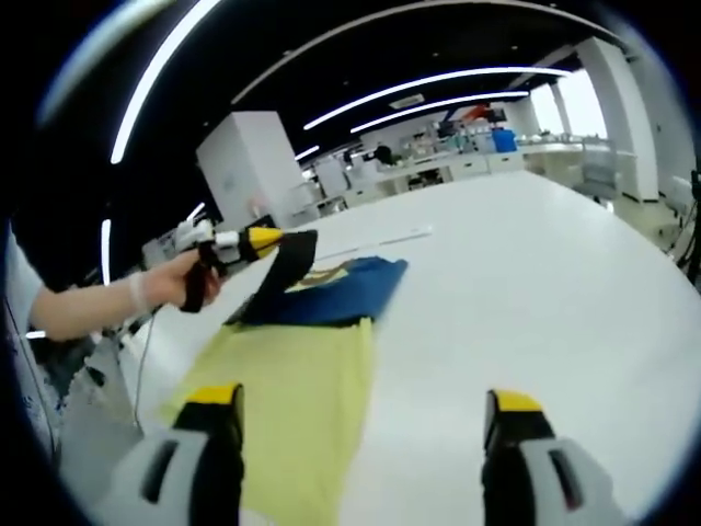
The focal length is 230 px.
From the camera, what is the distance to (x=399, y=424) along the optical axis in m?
0.149

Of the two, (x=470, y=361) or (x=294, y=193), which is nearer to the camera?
(x=470, y=361)

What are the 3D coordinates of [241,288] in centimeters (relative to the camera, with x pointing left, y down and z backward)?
(36.8, 2.3, -64.3)

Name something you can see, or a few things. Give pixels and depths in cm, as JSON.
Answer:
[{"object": "wide white table", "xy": [526, 274], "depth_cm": 23.9}, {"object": "garment", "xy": [290, 384], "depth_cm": 22.4}, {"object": "thin pale strip", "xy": [379, 238], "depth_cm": 56.0}]

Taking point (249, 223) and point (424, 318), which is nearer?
point (424, 318)

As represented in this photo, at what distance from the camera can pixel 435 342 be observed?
21.2 centimetres

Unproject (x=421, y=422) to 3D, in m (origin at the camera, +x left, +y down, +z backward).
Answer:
(-0.044, 0.104, -0.143)

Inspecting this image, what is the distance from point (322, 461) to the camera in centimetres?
13.7

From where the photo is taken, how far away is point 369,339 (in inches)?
9.78

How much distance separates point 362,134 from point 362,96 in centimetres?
177.9

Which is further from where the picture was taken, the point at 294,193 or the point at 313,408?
the point at 294,193

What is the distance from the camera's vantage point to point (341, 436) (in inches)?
6.01

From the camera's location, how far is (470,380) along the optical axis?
155 millimetres

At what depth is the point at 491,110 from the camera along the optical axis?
3290 mm

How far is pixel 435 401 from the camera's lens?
6.04 inches

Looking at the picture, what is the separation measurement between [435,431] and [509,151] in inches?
100.61

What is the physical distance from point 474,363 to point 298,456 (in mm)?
168

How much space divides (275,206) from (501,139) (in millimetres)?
2778
